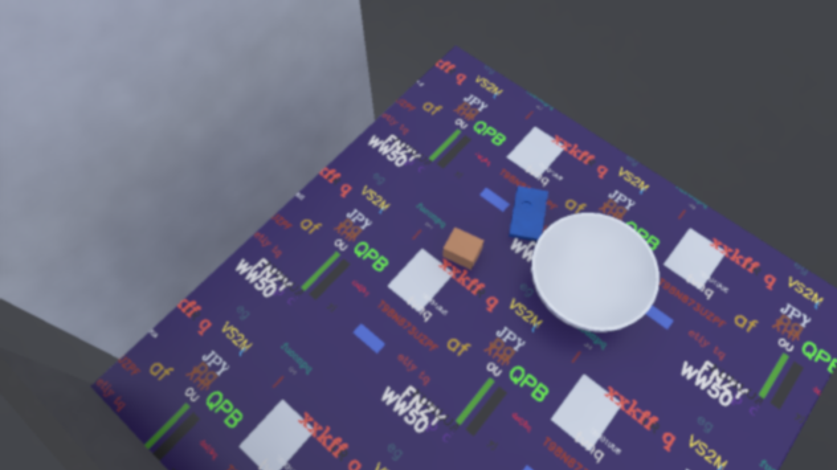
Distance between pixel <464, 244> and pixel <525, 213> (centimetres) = 11
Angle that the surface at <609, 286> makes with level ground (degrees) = 8
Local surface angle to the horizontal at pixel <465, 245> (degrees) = 0
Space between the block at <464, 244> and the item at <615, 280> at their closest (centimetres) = 7
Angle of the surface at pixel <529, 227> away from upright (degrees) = 90
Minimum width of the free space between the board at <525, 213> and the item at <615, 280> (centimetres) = 2
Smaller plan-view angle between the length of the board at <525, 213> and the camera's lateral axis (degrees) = 77
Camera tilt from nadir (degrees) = 25
